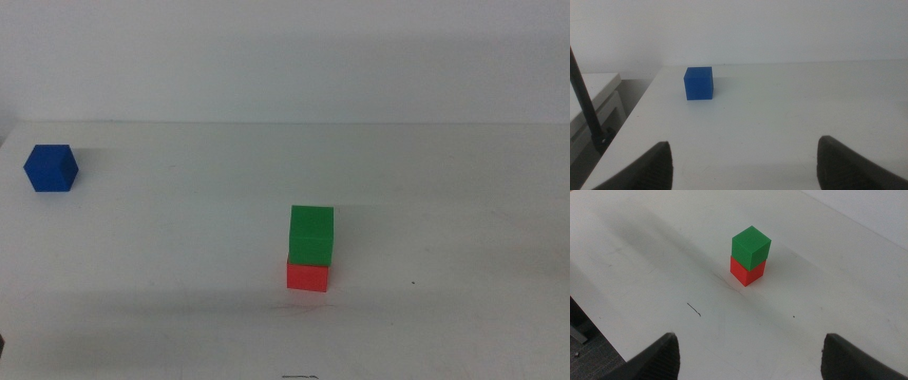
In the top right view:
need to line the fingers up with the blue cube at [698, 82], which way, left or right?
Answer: Left.
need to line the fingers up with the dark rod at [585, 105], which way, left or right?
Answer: Left.
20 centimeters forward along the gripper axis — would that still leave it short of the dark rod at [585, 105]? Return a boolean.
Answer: True
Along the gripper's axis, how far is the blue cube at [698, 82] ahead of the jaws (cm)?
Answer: 34.9 centimeters.
